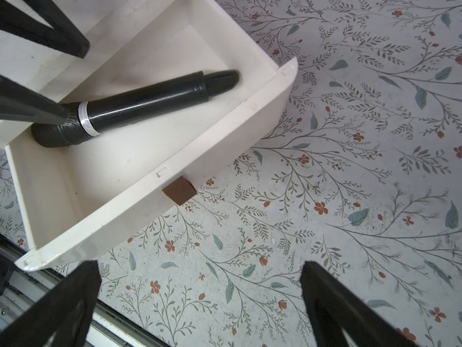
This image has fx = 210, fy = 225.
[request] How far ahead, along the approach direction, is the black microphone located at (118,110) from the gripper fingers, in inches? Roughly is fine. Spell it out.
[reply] six inches
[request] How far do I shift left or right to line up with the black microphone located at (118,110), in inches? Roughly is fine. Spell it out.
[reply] left: four inches
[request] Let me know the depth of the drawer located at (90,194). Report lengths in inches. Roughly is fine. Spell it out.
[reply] nine inches
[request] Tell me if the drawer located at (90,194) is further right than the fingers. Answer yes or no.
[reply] no
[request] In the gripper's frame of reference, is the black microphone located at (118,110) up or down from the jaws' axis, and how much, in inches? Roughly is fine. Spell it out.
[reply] up: one inch
